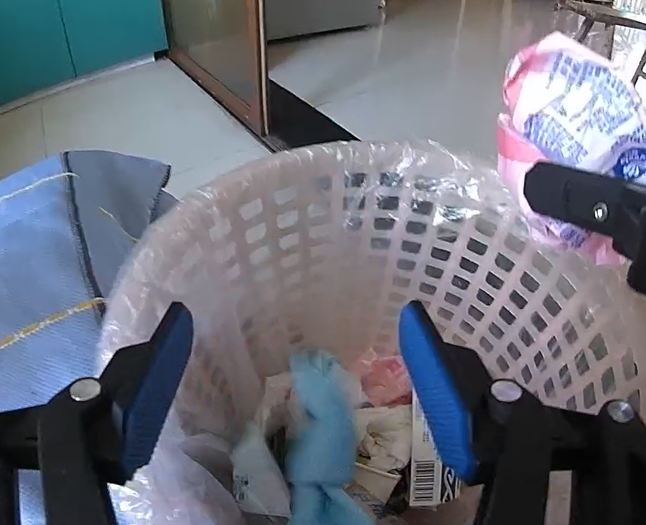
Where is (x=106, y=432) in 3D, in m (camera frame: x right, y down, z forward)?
(-0.039, 0.033, 0.066)

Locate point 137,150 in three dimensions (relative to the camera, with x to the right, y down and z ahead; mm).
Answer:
(-545, -320, 1107)

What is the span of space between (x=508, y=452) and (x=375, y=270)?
25.5cm

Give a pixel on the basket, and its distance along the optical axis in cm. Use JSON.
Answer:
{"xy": [446, 258], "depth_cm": 30.0}

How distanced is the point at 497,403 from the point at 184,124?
4.270 feet

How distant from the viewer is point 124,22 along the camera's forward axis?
1.330 meters

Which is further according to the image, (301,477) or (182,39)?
(182,39)

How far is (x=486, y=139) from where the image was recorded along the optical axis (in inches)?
48.95

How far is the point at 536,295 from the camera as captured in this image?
0.259 meters

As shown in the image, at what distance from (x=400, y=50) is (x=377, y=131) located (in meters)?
0.810

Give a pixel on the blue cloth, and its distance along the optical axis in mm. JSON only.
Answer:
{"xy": [321, 454], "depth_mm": 232}

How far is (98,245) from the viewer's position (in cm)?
25.8

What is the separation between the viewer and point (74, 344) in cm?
20.1

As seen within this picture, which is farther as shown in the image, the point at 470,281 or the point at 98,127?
the point at 98,127

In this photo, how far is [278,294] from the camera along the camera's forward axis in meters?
0.283

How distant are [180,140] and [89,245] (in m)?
0.993

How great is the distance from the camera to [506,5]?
2819mm

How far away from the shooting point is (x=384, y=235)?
296 millimetres

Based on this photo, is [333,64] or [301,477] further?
[333,64]
